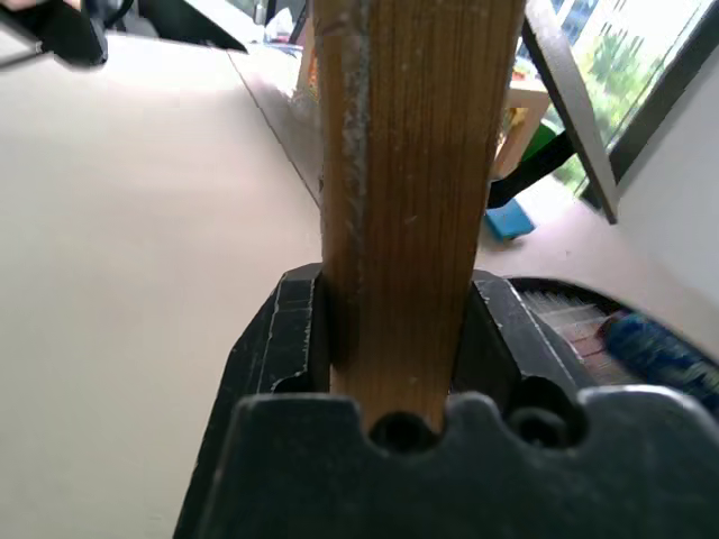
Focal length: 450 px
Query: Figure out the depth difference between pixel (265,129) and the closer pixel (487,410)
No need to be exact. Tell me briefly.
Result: Just about 47 cm.
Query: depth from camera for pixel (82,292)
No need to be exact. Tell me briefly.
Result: Estimated at 27 cm.
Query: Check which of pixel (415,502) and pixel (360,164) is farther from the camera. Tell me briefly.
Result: Pixel (360,164) is the farther one.
